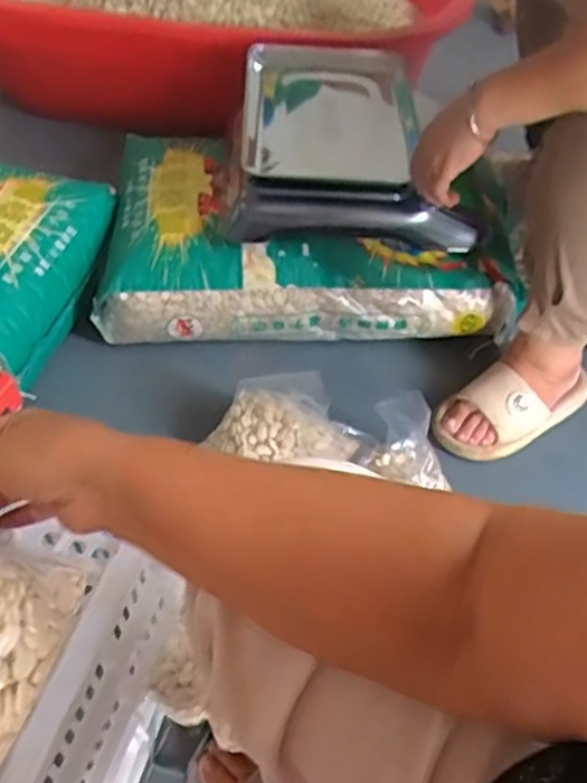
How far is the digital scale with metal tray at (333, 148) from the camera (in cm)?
103.1
